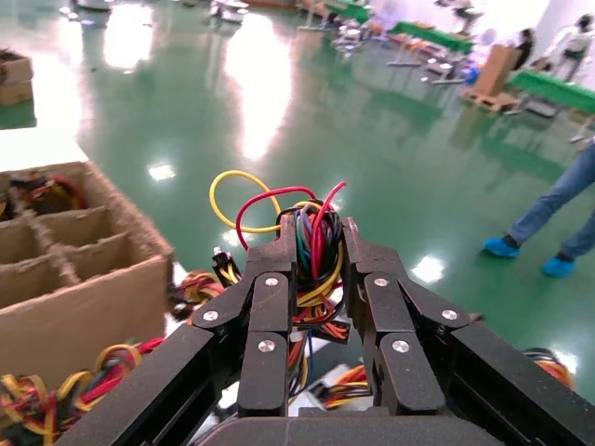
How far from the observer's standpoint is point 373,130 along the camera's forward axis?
4134 millimetres

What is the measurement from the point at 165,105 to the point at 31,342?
11.108 ft

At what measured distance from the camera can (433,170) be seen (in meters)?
3.666

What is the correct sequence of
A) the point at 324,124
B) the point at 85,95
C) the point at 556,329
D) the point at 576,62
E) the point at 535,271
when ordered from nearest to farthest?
the point at 556,329
the point at 535,271
the point at 85,95
the point at 324,124
the point at 576,62

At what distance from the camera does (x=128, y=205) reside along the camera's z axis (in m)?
0.535

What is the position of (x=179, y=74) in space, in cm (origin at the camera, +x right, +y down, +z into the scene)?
(-121.7, -153.3, 417.4)

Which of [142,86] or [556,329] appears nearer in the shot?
[556,329]

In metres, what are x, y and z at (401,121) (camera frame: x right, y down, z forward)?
(1.166, -1.148, 4.591)

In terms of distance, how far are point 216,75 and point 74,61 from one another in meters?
1.368

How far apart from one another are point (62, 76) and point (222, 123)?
1.435 metres

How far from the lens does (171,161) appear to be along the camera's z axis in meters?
2.769

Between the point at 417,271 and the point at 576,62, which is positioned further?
the point at 576,62

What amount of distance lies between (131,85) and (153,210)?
1.901m

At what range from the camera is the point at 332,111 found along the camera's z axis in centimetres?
434.2

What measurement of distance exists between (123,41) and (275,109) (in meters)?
2.129

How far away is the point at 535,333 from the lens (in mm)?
2113

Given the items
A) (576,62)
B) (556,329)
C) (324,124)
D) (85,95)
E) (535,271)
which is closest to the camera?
(556,329)

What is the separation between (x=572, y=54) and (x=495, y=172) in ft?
6.409

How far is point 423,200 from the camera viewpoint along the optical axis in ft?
10.333

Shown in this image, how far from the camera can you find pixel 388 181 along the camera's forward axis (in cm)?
327.6

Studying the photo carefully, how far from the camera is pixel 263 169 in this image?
2.986 metres

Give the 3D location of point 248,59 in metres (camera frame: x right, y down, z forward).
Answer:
(-0.626, -2.086, 5.182)

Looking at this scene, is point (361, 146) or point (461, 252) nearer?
point (461, 252)
